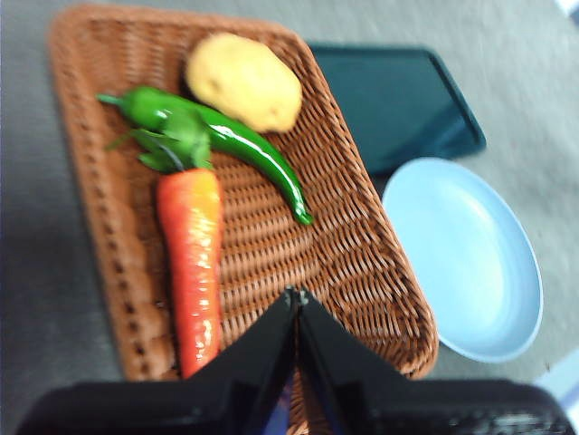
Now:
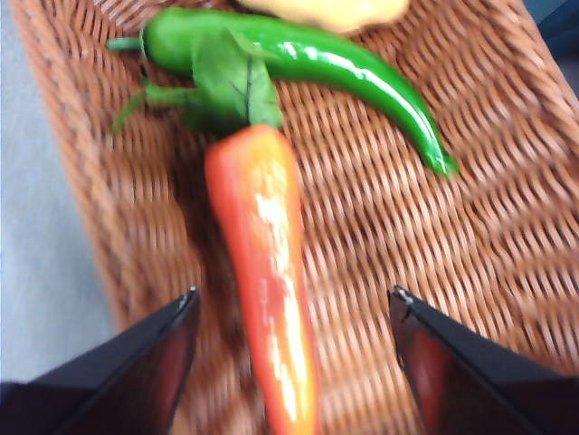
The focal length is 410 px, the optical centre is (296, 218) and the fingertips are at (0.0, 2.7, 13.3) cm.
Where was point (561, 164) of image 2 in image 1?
[367, 223]
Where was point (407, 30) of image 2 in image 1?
[290, 139]
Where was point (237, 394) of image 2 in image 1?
[159, 341]
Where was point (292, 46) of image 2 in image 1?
[225, 130]
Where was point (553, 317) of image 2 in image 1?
[360, 314]
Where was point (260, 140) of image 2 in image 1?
[201, 177]
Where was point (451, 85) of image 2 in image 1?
[312, 174]
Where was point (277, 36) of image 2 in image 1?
[218, 121]
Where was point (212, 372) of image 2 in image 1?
[146, 323]
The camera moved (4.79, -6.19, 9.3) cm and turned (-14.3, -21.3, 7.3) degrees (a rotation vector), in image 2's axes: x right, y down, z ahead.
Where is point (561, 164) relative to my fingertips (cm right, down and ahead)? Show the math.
Same point in image 1: (367, 223)
Lens distortion: small
Corrected for the turn = (367, 223) rotated by (14.3, 21.3, -7.3) degrees = (543, 88)
Shift in y = 88 - 164 = -76 px
Pixels from centre = 88 - 218 = -130 px
Depth = (focal length × move down - pixels from centre × move ahead) / shift = (410 × (-6.19) - (-130) × 9.3) / (-76) = (-2537.9 - (-1209)) / (-76) = -1328.9 / (-76) = 17.5 cm
Right of the camera = (x - centre x) × depth / focal length = (561 - 296) × 17.5 / 410 = 11.3 cm
Down from the camera = (y - centre y) × depth / focal length = (164 - 218) × 17.5 / 410 = -2.3 cm
From the fingertips = (right, down, depth) - fingertips = (11.3, -2.3, 17.5) - (0.0, 2.7, 13.3) = (11.3, -5.0, 4.2) cm
Is that point where the fingertips would close? no
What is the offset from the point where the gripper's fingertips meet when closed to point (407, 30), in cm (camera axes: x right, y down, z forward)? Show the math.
Same point in image 1: (290, 139)
Lens distortion: small
Corrected for the turn = (290, 139) rotated by (14.3, 21.3, -7.3) degrees = (437, 6)
Shift in x = 437 - 407 = 30 px
Pixels from centre = 437 - 296 = 141 px
Depth = (focal length × move right - pixels from centre × move ahead) / shift = (410 × 4.79 - 141 × 9.3) / 30 = (1963.9 - 1311.3) / 30 = 652.6 / 30 = 21.8 cm
Right of the camera = (x - centre x) × depth / focal length = (407 - 296) × 21.8 / 410 = 5.9 cm
Down from the camera = (y - centre y) × depth / focal length = (30 - 218) × 21.8 / 410 = -10.0 cm
From the fingertips = (right, down, depth) - fingertips = (5.9, -10.0, 21.8) - (0.0, 2.7, 13.3) = (5.9, -12.7, 8.5) cm
Is that point where the fingertips would close? no
